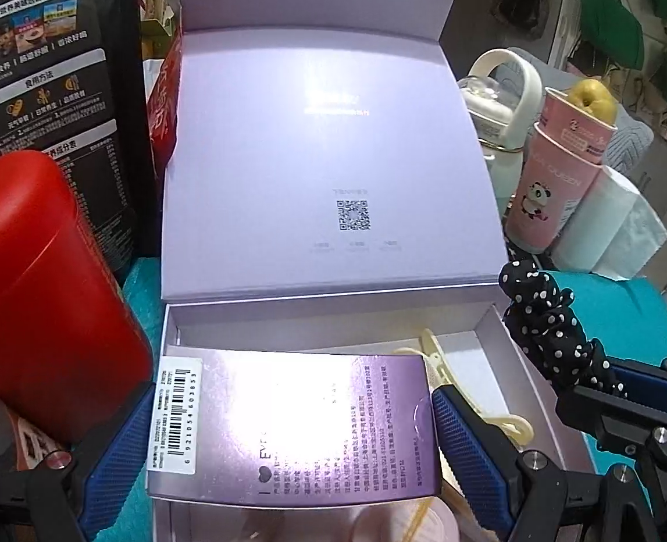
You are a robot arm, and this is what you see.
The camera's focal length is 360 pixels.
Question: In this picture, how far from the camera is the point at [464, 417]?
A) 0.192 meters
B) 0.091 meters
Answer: B

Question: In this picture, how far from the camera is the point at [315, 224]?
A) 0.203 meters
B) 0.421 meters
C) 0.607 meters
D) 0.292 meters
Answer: A

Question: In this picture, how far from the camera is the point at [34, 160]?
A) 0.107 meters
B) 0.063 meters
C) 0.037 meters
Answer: A

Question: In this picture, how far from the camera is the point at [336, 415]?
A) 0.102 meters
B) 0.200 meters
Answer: A

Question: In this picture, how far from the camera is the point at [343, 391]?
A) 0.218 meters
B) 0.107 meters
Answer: B

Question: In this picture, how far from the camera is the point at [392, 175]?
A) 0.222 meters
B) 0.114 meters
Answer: A

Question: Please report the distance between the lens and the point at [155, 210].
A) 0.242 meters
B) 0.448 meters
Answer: A

